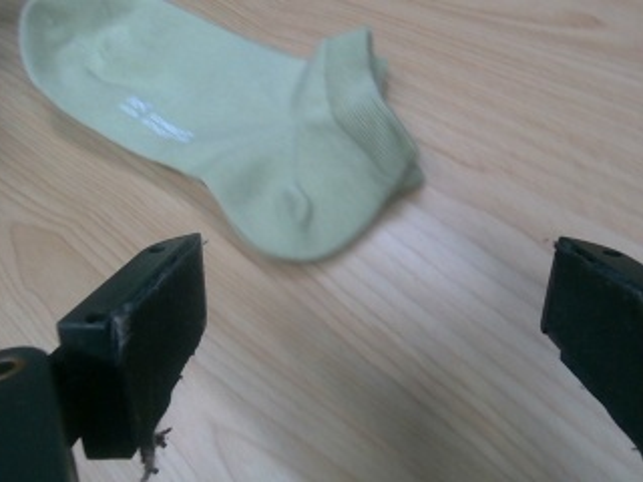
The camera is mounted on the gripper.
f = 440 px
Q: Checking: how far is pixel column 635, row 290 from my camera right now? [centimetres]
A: About 7.0 cm
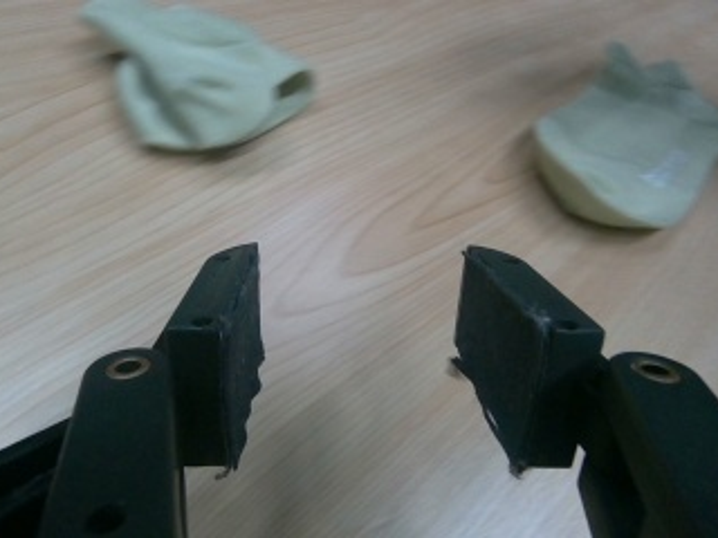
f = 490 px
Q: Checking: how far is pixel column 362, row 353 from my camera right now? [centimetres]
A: About 14.7 cm
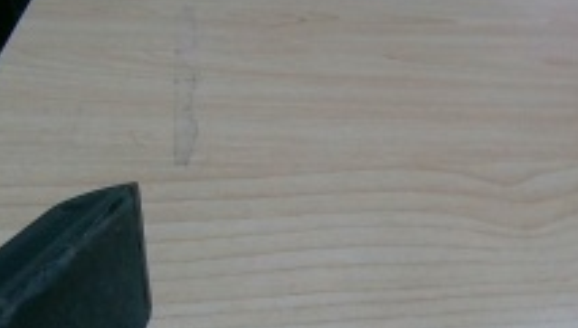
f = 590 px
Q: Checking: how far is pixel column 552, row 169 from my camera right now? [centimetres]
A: About 22.7 cm
